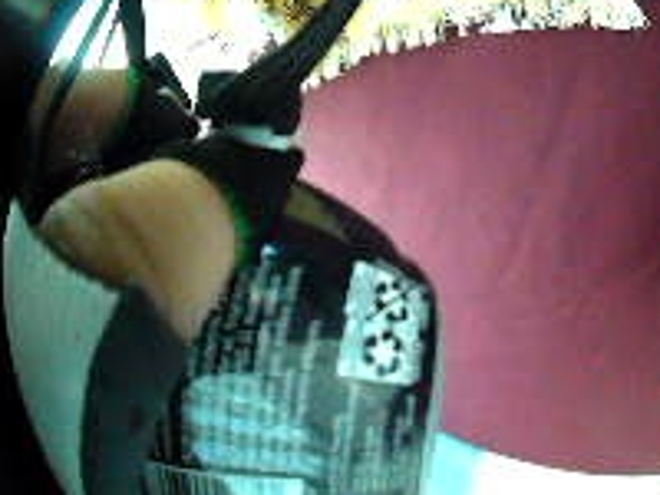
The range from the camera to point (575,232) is 7.4 centimeters.
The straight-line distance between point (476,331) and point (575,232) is 8.9 centimeters.
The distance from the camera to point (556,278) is 8.8 centimeters.
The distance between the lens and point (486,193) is 10.4 centimeters.
